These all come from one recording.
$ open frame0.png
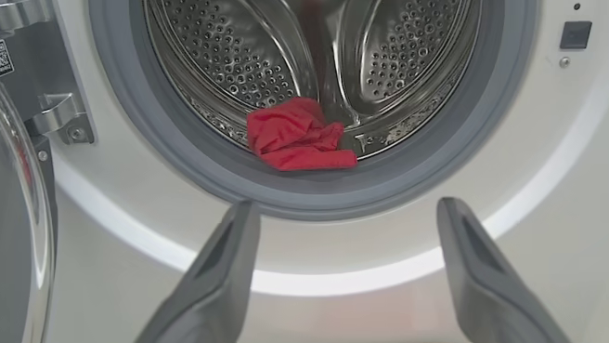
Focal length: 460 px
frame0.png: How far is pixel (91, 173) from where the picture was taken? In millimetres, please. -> 375 mm
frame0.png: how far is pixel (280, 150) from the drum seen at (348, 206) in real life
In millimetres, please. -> 79 mm
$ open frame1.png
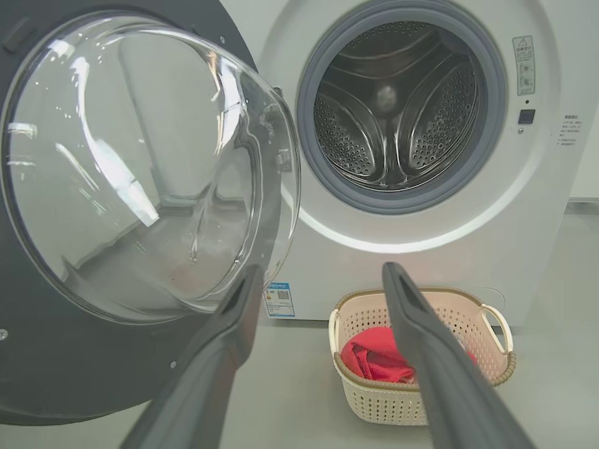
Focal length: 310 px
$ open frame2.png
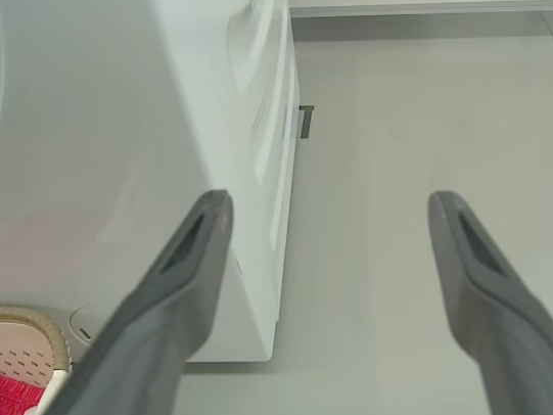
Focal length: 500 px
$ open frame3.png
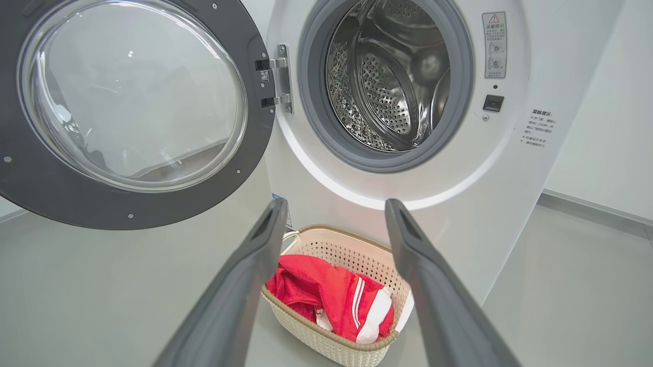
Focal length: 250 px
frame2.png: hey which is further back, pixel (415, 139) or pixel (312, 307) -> Pixel (415, 139)
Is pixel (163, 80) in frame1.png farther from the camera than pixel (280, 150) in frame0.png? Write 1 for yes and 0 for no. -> 0
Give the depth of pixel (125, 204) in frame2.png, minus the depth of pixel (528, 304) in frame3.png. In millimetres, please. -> -246 mm
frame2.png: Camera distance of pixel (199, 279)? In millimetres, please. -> 84 mm
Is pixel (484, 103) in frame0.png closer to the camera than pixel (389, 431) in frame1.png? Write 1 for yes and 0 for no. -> 1
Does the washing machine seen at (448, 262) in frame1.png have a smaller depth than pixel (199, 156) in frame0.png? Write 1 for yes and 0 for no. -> 0
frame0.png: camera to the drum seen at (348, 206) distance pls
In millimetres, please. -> 392 mm
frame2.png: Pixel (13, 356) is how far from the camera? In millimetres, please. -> 412 mm
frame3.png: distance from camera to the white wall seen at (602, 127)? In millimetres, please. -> 661 mm
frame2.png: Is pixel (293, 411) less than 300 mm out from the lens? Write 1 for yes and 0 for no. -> 0
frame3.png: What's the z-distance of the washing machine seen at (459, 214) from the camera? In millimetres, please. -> 405 mm
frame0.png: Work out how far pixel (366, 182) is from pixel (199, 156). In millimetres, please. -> 138 mm
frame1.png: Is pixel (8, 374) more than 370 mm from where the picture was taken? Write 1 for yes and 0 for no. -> 0
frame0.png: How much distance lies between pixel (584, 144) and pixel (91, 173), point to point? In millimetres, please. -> 389 mm
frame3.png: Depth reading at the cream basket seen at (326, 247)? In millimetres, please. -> 590 mm
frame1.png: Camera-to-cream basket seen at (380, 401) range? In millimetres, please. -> 415 mm
